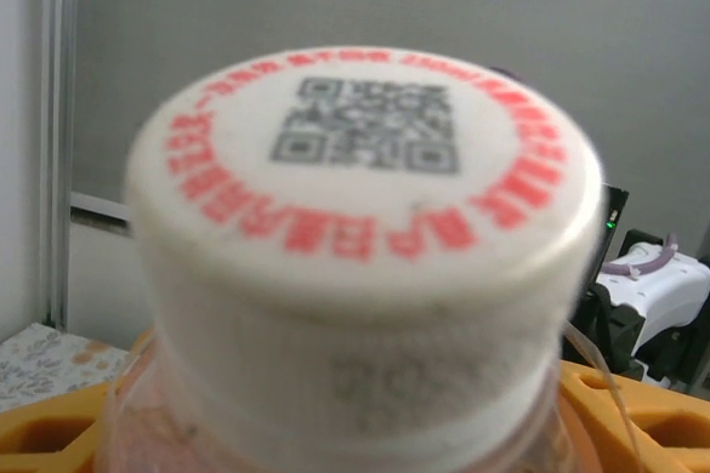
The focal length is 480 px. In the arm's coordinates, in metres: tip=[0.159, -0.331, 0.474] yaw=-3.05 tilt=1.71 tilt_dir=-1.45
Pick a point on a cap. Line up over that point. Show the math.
Cap: at (365, 197)
Spot straight below the gripper: (357, 386)
Offset right in the picture ≈ -0.008 m
Offset up in the picture ≈ -0.028 m, after correcting for the viewing angle (in raw pixels, the point is above the landing spot)
Picture right, in the arm's axes = (cos(yaw), sin(yaw)) = (cos(-3.05), sin(-3.05)) = (-0.996, -0.091)
Picture up, in the arm's axes = (-sin(yaw), cos(yaw)) = (0.091, -0.996)
Move = offset right · picture right + offset up · picture up = -0.008 · (-0.996, -0.091) + (-0.028) · (0.091, -0.996) = (0.005, 0.029) m
New position = tip + move = (0.159, -0.331) + (0.005, 0.029) = (0.164, -0.302) m
Distance to move = √(0.005² + 0.029²) = 0.029 m
Already lined up (within 0.02 m)? 0.029 ≥ 0.02, so no
